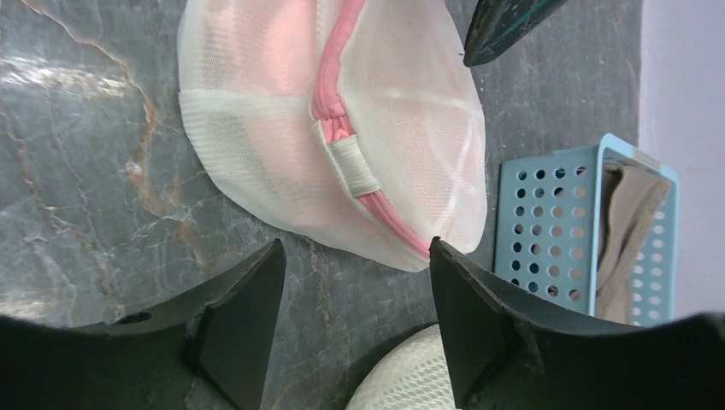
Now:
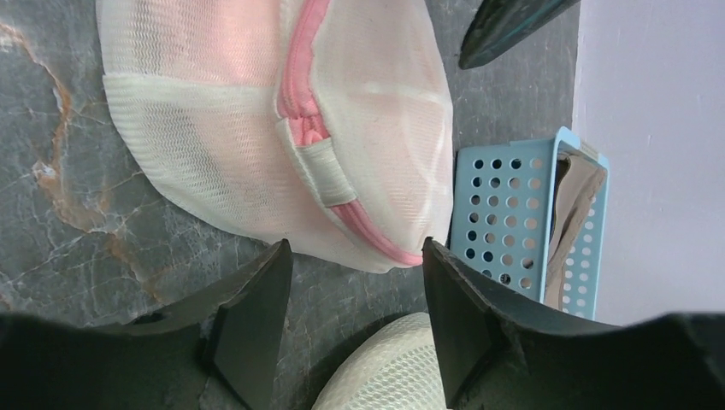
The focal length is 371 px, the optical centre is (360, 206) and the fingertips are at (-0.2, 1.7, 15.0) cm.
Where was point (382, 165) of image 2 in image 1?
[405, 162]
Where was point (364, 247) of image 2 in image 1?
[394, 240]
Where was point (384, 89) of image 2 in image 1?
[406, 94]
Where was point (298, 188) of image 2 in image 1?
[332, 183]
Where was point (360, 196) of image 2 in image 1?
[383, 187]
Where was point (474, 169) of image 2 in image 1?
[517, 181]
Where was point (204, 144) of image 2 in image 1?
[254, 146]
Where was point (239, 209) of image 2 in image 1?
[282, 203]
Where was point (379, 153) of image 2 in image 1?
[402, 150]
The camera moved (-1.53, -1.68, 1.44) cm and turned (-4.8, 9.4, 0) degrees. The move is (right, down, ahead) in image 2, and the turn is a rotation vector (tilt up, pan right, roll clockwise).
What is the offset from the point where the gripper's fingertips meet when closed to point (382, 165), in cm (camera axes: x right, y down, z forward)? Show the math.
Match in image 1: (405, 162)
Lens distortion: small
With the camera's turn undone = (405, 162) rotated by (4.8, -9.4, 0) degrees = (344, 130)
Shift in x = 344 - 382 = -38 px
Pixels from centre = 344 - 360 = -16 px
Depth = (focal length * move right - pixels from centre * move ahead) / shift = (371 * (-1.53) - (-16) * 1.44) / (-38) = (-567.63 - (-23.04)) / (-38) = -544.59 / (-38) = 14.3 cm
Right of the camera = (x - centre x) * depth / focal length = (382 - 360) * 14.3 / 371 = 0.8 cm
Down from the camera = (y - centre y) * depth / focal length = (165 - 206) * 14.3 / 371 = -1.6 cm
From the fingertips = (right, down, depth) - fingertips = (0.8, -1.6, 14.3) - (-0.2, 1.7, 15.0) = (1.0, -3.3, -0.7) cm
Between the fingers? no
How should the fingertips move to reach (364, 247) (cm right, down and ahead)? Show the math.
Match in image 1: (394, 240)
Lens distortion: small
With the camera's turn undone = (394, 240) rotated by (4.8, -9.4, 0) degrees = (333, 209)
Shift in y = 209 - 247 = -38 px
Pixels from centre = 209 - 206 = 3 px
Depth = (focal length * move down - pixels from centre * move ahead) / shift = (371 * (-1.68) - 3 * 1.44) / (-38) = (-623.28 - 4.32) / (-38) = -627.6 / (-38) = 16.5 cm
Right of the camera = (x - centre x) * depth / focal length = (364 - 360) * 16.5 / 371 = 0.2 cm
Down from the camera = (y - centre y) * depth / focal length = (247 - 206) * 16.5 / 371 = 1.8 cm
From the fingertips = (right, down, depth) - fingertips = (0.2, 1.8, 16.5) - (-0.2, 1.7, 15.0) = (0.4, 0.1, 1.5) cm
Between the fingers? maybe
